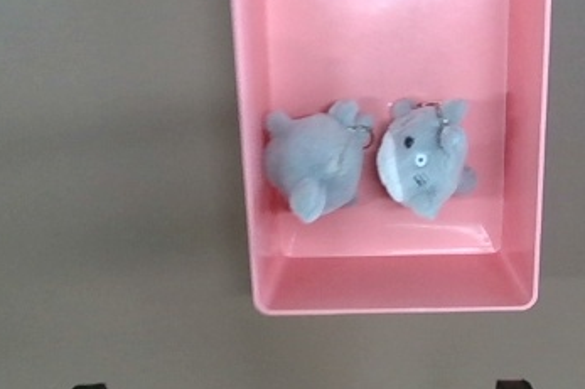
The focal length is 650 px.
* **the plush toy near (x=314, y=157) physical width (mm):** 85
